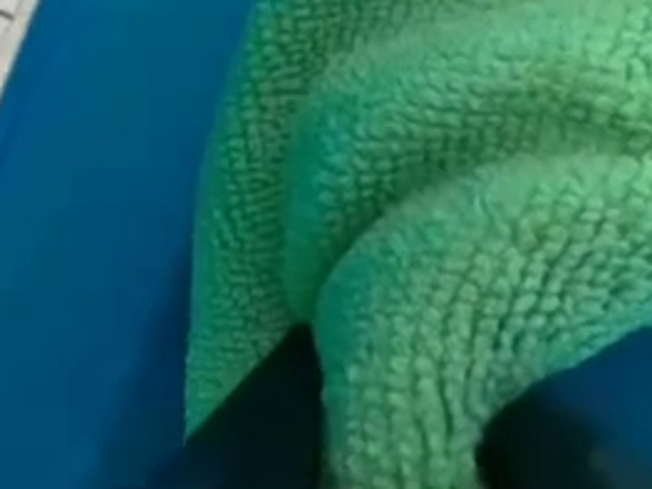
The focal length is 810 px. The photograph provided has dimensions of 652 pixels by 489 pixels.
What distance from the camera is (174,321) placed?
4.60 inches

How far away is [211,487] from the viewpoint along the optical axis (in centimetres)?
6.1

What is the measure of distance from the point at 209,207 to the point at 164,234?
1.3 centimetres

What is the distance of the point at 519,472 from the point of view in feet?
0.236

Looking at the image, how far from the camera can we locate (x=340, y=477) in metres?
0.078

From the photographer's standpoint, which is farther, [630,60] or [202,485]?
[630,60]

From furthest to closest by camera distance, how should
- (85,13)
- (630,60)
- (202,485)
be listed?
(85,13), (630,60), (202,485)

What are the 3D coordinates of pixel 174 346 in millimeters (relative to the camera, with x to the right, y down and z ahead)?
(-22, 15, 117)

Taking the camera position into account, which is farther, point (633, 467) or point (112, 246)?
point (112, 246)

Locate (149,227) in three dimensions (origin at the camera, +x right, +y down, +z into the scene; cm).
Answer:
(-2.5, -0.3, 11.5)

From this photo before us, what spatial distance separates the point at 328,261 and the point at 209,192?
22 millimetres

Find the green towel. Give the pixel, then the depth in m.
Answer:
(628, 95), 0.083 m

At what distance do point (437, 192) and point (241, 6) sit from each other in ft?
0.143

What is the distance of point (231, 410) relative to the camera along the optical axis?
75mm

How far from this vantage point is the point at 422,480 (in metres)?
0.077

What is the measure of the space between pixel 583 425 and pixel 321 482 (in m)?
0.025

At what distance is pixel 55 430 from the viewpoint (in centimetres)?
12.0

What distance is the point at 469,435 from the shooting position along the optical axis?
0.253 ft
